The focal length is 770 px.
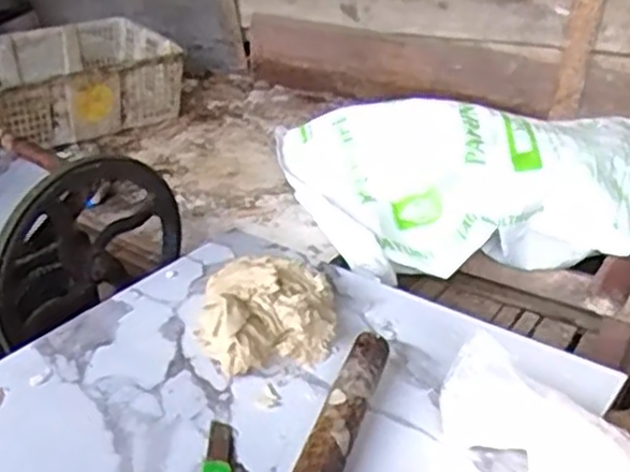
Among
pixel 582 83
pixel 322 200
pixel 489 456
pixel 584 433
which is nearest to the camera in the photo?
pixel 584 433

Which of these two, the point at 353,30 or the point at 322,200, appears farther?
the point at 353,30

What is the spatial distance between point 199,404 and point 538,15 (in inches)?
52.07

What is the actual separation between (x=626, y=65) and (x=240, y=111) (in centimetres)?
88.8

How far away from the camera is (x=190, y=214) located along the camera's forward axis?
1.448 metres

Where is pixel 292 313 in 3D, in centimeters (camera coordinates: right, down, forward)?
(-2.2, 7.5, 74.2)

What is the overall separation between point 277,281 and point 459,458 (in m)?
0.250

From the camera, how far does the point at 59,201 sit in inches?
34.03

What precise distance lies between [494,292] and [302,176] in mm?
423

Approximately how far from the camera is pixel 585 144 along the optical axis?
127.5 centimetres

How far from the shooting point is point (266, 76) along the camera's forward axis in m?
2.124

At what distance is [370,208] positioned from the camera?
132.0cm

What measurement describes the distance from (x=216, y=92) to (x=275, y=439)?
1.524 m

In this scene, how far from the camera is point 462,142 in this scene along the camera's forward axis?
129.0 centimetres

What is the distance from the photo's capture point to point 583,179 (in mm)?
1217

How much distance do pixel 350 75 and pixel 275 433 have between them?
1469 mm

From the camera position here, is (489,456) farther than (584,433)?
Yes

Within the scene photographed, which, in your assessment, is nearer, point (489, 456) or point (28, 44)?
point (489, 456)

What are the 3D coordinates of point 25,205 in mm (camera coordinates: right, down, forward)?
(-304, -32, 812)

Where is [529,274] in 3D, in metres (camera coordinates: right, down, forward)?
(0.368, 0.065, 1.330)

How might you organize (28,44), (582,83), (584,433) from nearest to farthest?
1. (584,433)
2. (582,83)
3. (28,44)

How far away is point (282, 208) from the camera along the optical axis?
4.859ft

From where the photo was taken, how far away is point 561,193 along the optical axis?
4.029ft
